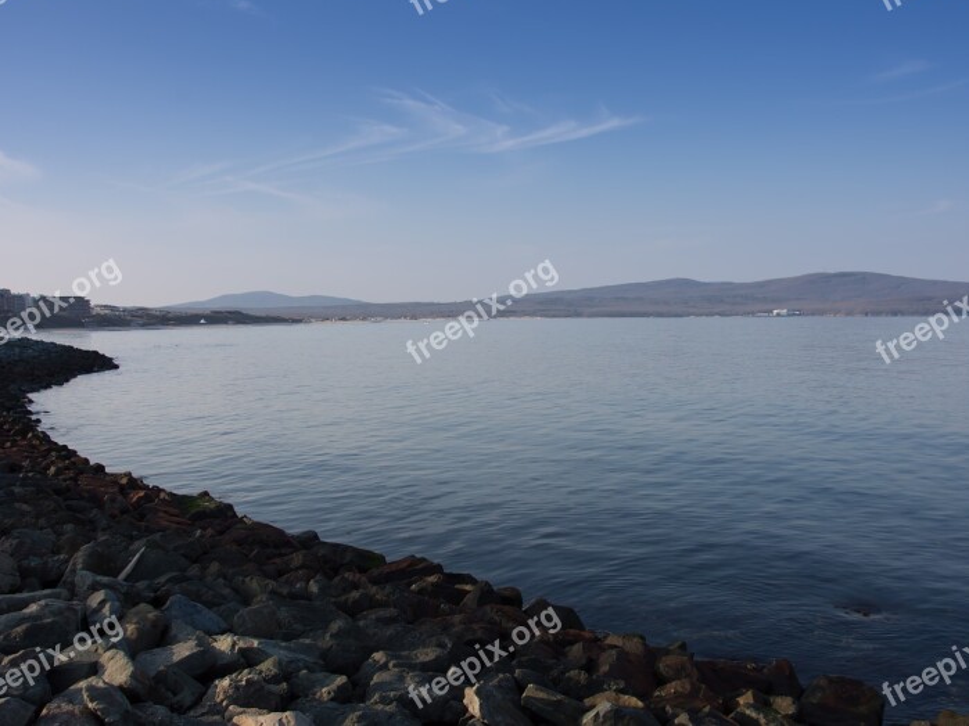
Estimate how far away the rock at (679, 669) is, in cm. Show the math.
Edge pixels: (656, 668), (695, 668)
Physical size ≈ 35.6 cm
Size in the image = 695 − 656 = 39 px
Focal length ≈ 780 px
Depth = focal length × physical size / size in the image = 780 × 35.6 / 39 = 712.0 cm
